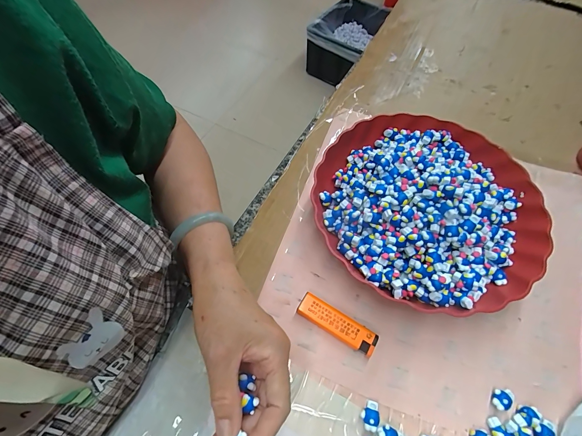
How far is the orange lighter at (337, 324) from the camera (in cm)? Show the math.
Endpoints: (301, 301), (375, 347)
Physical size ≈ 8.6 cm
Size in pixels = √((375 - 301)² + (347 - 301)²) = 87 px
Focal length ≈ 290 px
Depth = focal length × physical size / size in pixels = 290 × 8.6 / 87 = 28.7 cm
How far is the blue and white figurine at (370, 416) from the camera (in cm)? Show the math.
Endpoints: (370, 399), (370, 431)
Physical size ≈ 2.8 cm
Size in pixels = 431 - 399 = 32 px
Depth = focal length × physical size / size in pixels = 290 × 2.8 / 32 = 25.4 cm
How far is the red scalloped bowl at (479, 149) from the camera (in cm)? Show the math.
Endpoints: (314, 218), (551, 218)
Physical size ≈ 26.7 cm
Size in pixels = 551 - 314 = 237 px
Depth = focal length × physical size / size in pixels = 290 × 26.7 / 237 = 32.7 cm
